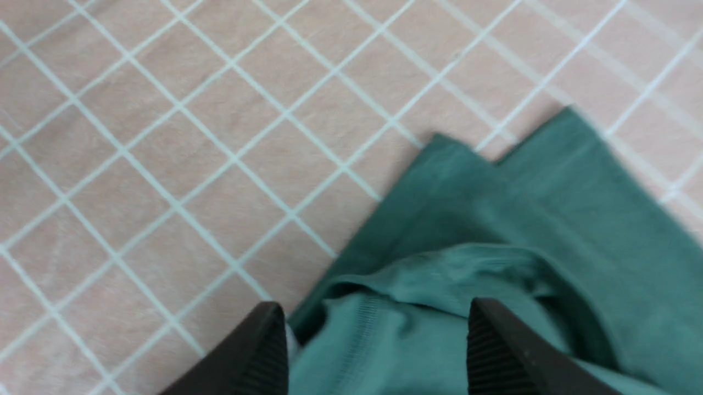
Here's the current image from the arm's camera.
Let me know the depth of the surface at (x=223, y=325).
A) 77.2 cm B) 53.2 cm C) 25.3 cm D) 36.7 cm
C)
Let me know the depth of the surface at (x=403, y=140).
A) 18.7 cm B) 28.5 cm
B)
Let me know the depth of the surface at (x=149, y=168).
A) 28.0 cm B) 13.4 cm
A)
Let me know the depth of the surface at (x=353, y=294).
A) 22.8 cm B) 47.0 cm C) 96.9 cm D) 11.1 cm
A)
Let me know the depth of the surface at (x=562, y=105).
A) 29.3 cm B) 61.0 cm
A)
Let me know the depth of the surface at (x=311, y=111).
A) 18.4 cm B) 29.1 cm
B)
